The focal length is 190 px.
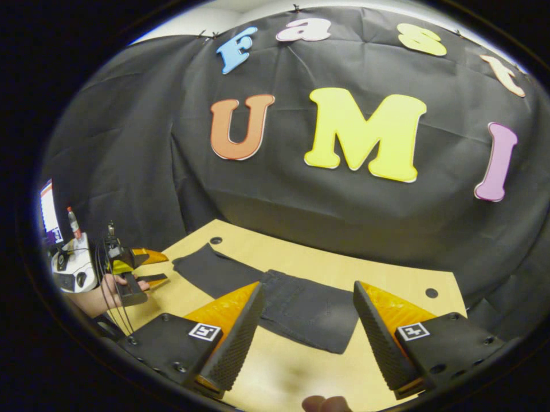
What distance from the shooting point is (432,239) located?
448 mm

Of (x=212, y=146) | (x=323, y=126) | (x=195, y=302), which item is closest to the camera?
(x=195, y=302)

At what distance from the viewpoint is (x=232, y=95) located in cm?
60.3

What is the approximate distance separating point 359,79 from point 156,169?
908 mm

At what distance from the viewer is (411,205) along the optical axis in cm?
45.0

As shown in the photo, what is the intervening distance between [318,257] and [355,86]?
690 mm

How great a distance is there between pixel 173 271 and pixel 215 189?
0.438m

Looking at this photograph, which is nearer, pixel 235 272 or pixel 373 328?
pixel 373 328

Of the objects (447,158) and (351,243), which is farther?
(351,243)

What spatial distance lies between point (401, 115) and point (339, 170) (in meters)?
0.290

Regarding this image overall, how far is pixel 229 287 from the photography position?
484 mm

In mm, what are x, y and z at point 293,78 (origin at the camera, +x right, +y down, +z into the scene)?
(34, -508, 489)

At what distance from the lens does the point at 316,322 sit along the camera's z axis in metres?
0.360

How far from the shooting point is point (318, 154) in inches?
21.50

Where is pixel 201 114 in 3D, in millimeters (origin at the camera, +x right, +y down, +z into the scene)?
(-350, -460, 678)

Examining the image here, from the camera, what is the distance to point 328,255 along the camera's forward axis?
639 mm

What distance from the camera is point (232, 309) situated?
10.0 cm

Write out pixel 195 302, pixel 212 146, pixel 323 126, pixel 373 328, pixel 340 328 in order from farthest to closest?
pixel 212 146, pixel 323 126, pixel 195 302, pixel 340 328, pixel 373 328

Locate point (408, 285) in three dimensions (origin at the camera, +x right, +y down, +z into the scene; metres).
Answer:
(0.431, 0.306, 0.434)

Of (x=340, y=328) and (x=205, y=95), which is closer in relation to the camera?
(x=340, y=328)

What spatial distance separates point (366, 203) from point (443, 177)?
0.917ft

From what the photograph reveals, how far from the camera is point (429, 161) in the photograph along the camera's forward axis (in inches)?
14.99

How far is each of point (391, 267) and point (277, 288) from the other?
0.424 meters
